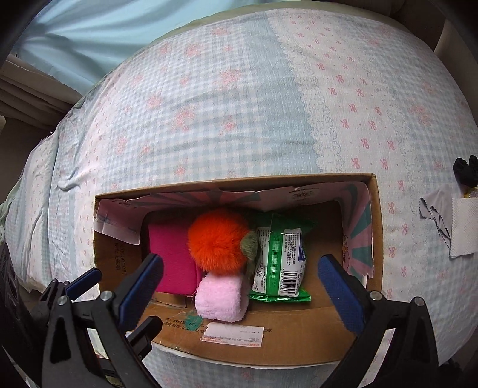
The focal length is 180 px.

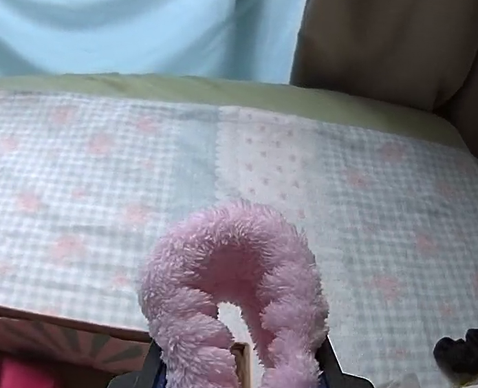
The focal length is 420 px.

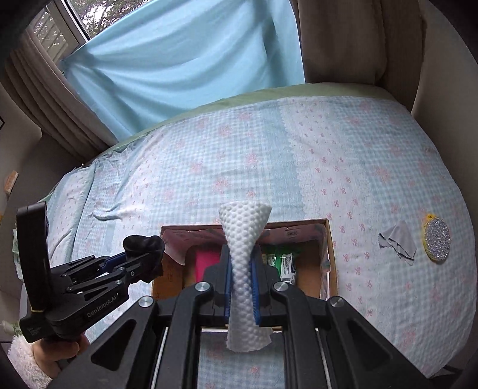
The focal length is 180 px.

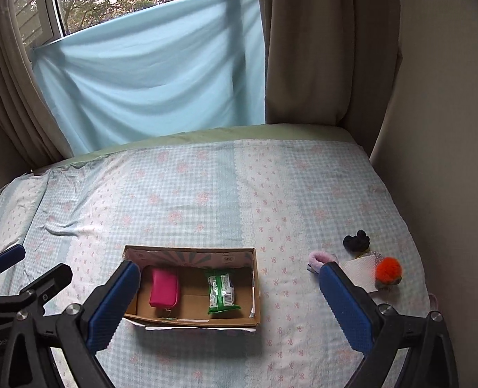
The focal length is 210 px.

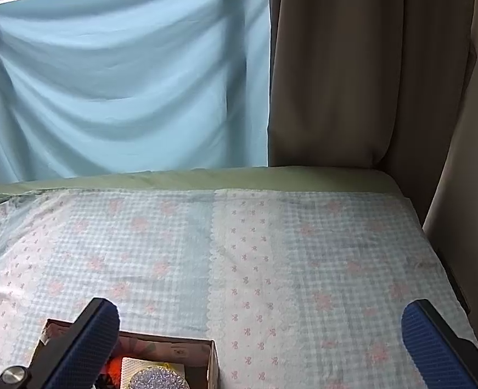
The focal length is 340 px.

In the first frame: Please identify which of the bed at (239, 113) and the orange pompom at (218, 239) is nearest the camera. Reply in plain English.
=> Between the bed at (239, 113) and the orange pompom at (218, 239), the lens is nearest to the orange pompom.
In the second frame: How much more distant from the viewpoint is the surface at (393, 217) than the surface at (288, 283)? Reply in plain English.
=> Behind the surface at (288, 283), at a greater camera distance, sits the surface at (393, 217), by 53.8 cm.
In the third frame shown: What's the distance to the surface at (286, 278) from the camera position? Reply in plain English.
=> The camera sees the surface at (286, 278) at a depth of 30.0 cm.
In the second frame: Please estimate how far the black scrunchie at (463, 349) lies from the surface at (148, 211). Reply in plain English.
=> Measured point to point, the black scrunchie at (463, 349) and the surface at (148, 211) are 46.0 cm apart.
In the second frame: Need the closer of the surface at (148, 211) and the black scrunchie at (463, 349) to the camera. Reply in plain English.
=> Between the black scrunchie at (463, 349) and the surface at (148, 211), the nearer to the camera turns out to be the black scrunchie at (463, 349).
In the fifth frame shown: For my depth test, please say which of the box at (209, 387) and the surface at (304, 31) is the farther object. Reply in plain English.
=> Of the box at (209, 387) and the surface at (304, 31), the one with the larger depth is the surface at (304, 31).
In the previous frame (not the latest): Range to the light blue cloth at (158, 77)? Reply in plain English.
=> The camera's distance to the light blue cloth at (158, 77) comes out to 88.9 cm.
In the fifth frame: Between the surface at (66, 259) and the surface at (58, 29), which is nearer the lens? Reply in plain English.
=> Looking at the surface at (58, 29) and the surface at (66, 259), the camera sits closer to the surface at (66, 259).
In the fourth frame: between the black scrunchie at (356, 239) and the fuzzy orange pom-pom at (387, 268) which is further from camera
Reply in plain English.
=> Comparing the black scrunchie at (356, 239) with the fuzzy orange pom-pom at (387, 268), the object at greater depth is the black scrunchie.
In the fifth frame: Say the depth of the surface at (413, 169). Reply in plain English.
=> The surface at (413, 169) has a depth from the camera of 96.7 cm.
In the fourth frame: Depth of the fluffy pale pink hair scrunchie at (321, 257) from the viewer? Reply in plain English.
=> Seen from the camera, the fluffy pale pink hair scrunchie at (321, 257) lies at a depth of 46.8 cm.
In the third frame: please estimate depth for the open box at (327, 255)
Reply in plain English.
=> Relative to the camera, the open box at (327, 255) sits at a depth of 25.5 cm.
